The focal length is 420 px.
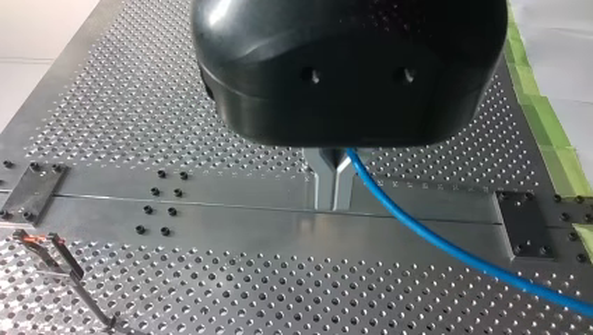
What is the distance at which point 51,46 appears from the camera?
1787mm

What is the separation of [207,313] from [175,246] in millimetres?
96

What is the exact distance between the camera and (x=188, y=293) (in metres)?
0.47

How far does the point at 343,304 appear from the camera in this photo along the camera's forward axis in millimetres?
462

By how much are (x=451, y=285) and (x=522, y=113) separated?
13.63 inches

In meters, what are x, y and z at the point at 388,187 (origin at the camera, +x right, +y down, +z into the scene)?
(0.117, 0.009, 0.571)

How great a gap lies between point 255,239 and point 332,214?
10.3 centimetres

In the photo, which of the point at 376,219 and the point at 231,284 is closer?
the point at 231,284

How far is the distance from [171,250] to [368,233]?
0.778 ft

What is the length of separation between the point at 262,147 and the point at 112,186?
0.681 feet

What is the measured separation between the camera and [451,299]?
469mm

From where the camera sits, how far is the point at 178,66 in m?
0.74

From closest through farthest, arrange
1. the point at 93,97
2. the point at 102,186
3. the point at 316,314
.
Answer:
the point at 316,314 → the point at 102,186 → the point at 93,97

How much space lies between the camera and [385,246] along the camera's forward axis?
0.51 meters

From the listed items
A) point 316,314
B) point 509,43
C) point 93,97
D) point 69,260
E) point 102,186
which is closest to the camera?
point 69,260

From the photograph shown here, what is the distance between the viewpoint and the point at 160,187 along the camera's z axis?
0.56 metres

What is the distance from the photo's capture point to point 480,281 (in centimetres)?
48.3

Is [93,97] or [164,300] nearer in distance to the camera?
[164,300]

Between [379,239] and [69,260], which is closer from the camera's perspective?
[69,260]

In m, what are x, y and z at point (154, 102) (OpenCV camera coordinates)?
(-0.232, -0.124, 0.673)

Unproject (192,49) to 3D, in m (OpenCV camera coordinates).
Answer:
(-0.197, -0.238, 0.772)

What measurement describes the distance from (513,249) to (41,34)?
193.2 cm

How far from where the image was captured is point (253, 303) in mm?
464
